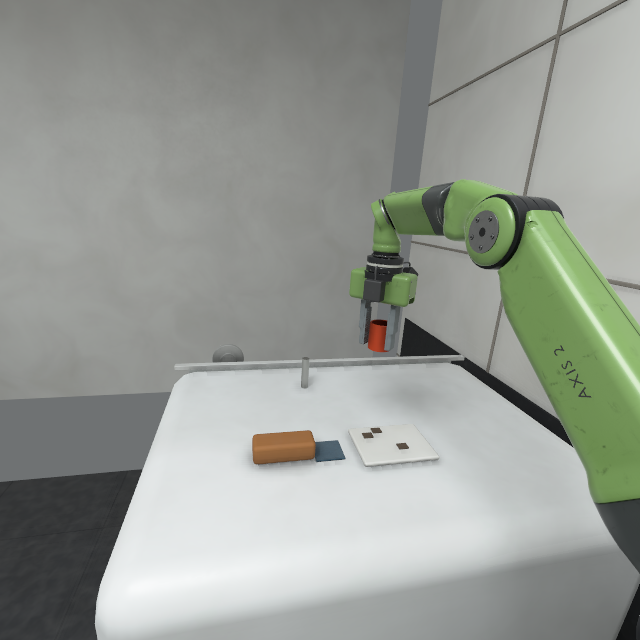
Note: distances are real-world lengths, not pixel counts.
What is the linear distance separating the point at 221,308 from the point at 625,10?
2.267 m

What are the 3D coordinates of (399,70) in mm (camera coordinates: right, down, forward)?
(509, -1597, 2285)

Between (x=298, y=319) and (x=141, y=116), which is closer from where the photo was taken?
(x=141, y=116)

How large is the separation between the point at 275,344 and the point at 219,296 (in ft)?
1.759

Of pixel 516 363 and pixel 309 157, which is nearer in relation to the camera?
pixel 516 363

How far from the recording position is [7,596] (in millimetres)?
1217

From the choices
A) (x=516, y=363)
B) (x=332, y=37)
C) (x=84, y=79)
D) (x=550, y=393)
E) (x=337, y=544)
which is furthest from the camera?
(x=332, y=37)

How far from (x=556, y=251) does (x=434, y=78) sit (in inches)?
64.40

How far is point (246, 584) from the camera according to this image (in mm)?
479

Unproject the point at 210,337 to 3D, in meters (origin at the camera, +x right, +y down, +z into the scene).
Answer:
(-0.779, 0.125, 2.540)

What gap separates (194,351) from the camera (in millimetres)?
2545

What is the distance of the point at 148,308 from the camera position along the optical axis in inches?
94.21

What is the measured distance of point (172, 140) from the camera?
7.013 feet

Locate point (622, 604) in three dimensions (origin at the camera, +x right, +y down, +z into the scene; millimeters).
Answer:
(561, 528, 662)

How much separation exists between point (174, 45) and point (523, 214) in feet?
8.000

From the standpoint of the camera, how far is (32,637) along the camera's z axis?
1109 mm

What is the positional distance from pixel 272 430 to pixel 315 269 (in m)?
1.872

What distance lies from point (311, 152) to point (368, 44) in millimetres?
718

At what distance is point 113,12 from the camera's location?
6.261 ft

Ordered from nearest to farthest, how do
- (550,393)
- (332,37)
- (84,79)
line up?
1. (550,393)
2. (84,79)
3. (332,37)

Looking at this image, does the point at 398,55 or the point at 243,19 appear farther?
the point at 398,55

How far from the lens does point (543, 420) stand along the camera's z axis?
99.8cm

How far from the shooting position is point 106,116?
80.14 inches
